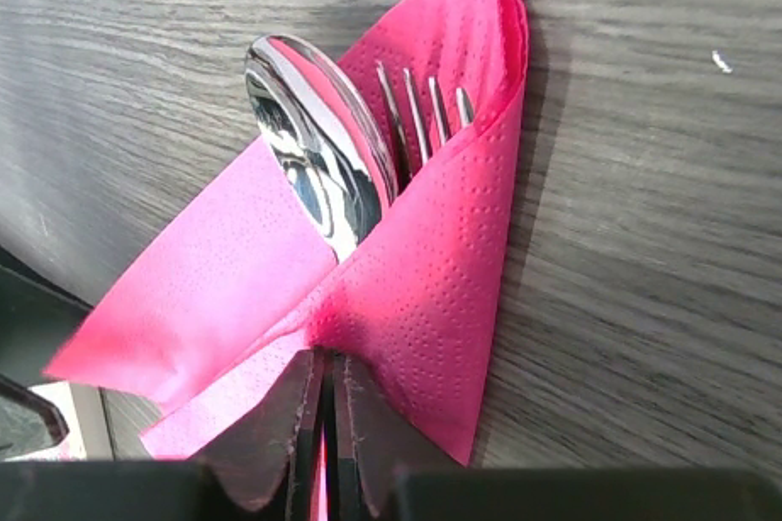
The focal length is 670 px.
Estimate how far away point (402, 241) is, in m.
0.115
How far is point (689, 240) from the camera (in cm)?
9.0
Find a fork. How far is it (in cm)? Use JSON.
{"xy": [463, 100], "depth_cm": 10.5}
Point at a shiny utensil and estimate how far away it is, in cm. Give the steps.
Pixel: (316, 123)
Opposite edges: (266, 38), (374, 224)
Apparent span = √((374 - 266)² + (224 - 38)²) = 215 px
Actual span ≈ 3.6 cm
Distance = focal length · actual span / apparent span = 670 · 3.6 / 215 = 11.2 cm
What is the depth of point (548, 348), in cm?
11.3
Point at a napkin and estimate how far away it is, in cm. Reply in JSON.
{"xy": [238, 287], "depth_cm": 17.1}
